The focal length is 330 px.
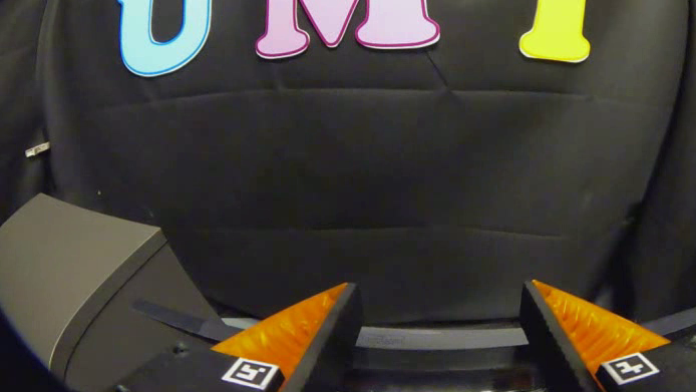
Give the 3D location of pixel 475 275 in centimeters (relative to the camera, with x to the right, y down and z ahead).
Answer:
(29.1, 22.3, 72.0)

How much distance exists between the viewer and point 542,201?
1.960ft

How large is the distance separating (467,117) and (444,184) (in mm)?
160

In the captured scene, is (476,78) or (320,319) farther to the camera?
(476,78)

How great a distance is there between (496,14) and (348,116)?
0.34 metres

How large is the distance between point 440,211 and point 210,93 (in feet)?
1.87

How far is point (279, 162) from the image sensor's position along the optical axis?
679mm

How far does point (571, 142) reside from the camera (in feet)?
1.70

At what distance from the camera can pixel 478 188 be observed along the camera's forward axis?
0.61 metres

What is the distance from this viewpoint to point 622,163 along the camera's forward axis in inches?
20.10

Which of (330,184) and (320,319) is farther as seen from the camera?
(330,184)

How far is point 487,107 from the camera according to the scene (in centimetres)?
52.8

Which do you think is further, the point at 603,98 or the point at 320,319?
the point at 603,98

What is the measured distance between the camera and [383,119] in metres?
0.59

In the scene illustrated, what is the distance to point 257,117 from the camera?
2.100 feet

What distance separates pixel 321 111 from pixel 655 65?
681 millimetres

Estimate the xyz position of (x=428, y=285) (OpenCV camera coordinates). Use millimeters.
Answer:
(184, 252, 757)

